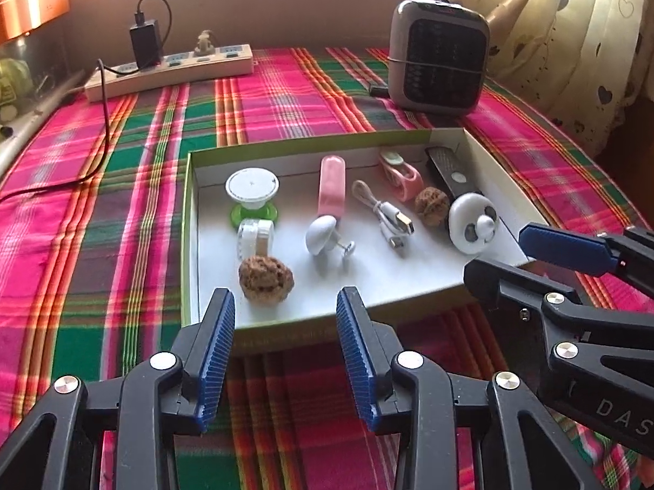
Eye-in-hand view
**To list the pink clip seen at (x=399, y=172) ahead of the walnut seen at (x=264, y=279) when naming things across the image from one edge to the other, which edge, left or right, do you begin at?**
Right

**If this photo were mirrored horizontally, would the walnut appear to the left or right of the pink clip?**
Right

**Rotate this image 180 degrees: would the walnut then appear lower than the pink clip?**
No

